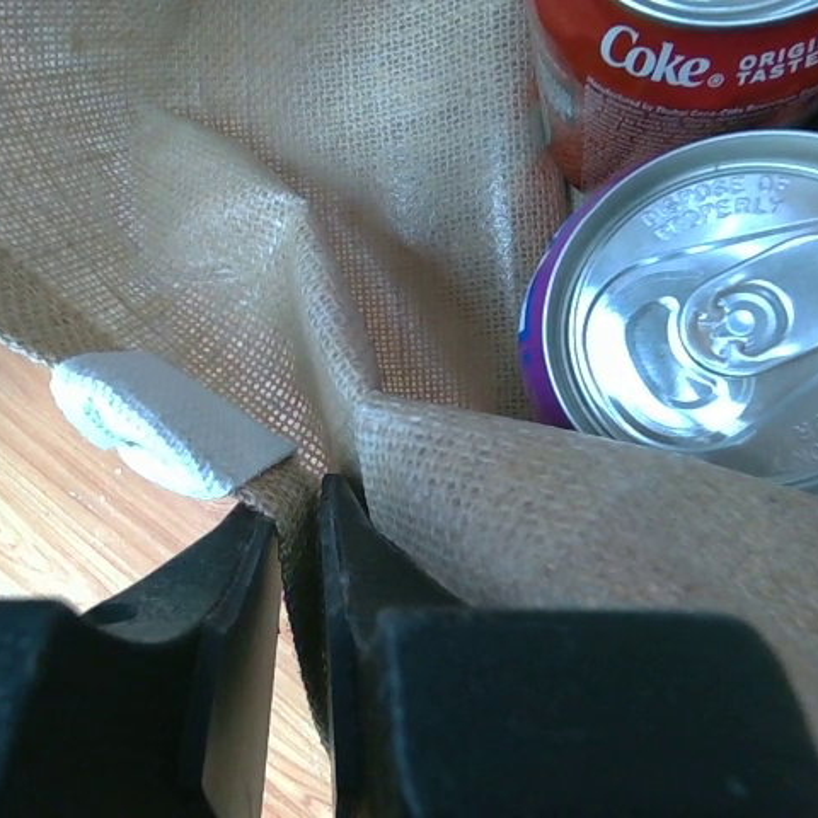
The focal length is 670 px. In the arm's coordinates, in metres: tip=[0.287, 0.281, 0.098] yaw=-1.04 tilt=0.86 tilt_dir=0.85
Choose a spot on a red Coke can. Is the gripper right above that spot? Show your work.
Red Coke can: at (694, 70)
Where the gripper would land: (388, 450)
Gap right in the picture: about 0.073 m
Gap up in the picture: about 0.073 m
Picture right, in the arm's axes = (cos(yaw), sin(yaw)) = (cos(-1.04), sin(-1.04)) = (0.506, -0.862)
Picture up, in the arm's axes = (-sin(yaw), cos(yaw)) = (0.862, 0.506)
Move = gap right * picture right + gap up * picture up = 0.073 * (0.506, -0.862) + 0.073 * (0.862, 0.506) = (0.100, -0.026) m
Target = tip + move = (0.287, 0.281) + (0.100, -0.026) = (0.387, 0.255) m
Length of the move = sqrt(0.100^2 + (-0.026)^2) = 0.103 m
Lined up (within 0.02 m)? 0.103 >= 0.02, so no
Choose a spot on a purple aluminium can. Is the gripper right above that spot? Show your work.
Purple aluminium can: at (713, 324)
Where the gripper would land: (388, 450)
Gap right in the picture: about 0.077 m
Gap up in the picture: about 0.035 m
Picture right, in the arm's axes = (cos(yaw), sin(yaw)) = (cos(-1.04), sin(-1.04)) = (0.506, -0.862)
Picture up, in the arm's axes = (-sin(yaw), cos(yaw)) = (0.862, 0.506)
Move = gap right * picture right + gap up * picture up = 0.077 * (0.506, -0.862) + 0.035 * (0.862, 0.506) = (0.069, -0.049) m
Target = tip + move = (0.287, 0.281) + (0.069, -0.049) = (0.356, 0.232) m
Length of the move = sqrt(0.069^2 + (-0.049)^2) = 0.085 m
Lined up (within 0.02 m)? 0.085 >= 0.02, so no
